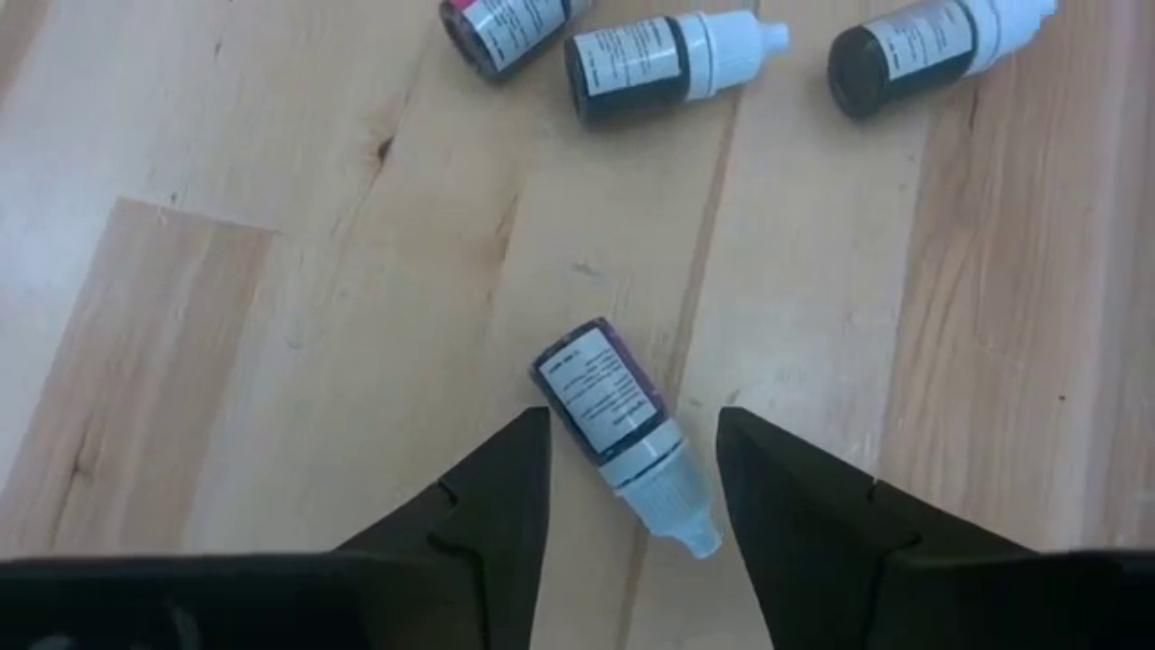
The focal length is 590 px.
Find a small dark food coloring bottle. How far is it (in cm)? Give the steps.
Location: (596, 385)
Edge pixels: (562, 338), (713, 552)
Span in the image = √((713 - 562)² + (552 - 338)²) = 262 px
Physical span ≈ 5.2 cm
Distance = focal length · physical span / span in the image = 590 · 5.2 / 262 = 11.7 cm
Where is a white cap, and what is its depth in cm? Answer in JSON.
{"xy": [731, 42], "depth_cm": 12.2}
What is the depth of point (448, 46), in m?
0.138
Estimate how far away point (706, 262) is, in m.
0.130
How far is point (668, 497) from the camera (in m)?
0.109
